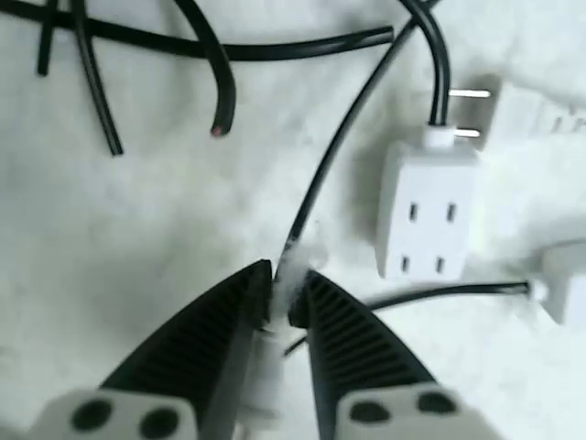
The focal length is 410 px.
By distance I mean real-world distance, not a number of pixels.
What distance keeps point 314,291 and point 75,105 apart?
0.101 m

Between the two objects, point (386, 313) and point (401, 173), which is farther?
point (386, 313)

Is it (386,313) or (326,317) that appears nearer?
(326,317)

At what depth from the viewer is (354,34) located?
12.4cm

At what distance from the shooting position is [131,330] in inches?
7.27

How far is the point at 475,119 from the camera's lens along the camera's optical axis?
0.135 metres

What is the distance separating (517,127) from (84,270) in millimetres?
170

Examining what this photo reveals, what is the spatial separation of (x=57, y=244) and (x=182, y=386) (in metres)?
0.115

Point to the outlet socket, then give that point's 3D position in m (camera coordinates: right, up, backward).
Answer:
[427, 212], at (0.040, 0.003, -0.130)

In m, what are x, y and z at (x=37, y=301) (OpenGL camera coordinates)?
(-0.114, -0.035, -0.178)

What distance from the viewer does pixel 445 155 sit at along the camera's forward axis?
4.82 inches

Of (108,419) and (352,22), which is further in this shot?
(352,22)

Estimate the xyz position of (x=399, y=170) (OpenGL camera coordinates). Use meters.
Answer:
(0.030, 0.015, -0.125)

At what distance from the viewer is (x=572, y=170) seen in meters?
0.147

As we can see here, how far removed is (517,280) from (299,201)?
0.095 meters

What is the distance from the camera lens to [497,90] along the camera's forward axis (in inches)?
4.95

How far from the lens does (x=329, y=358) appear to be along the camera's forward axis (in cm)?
9.4

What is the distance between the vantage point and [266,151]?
0.478ft
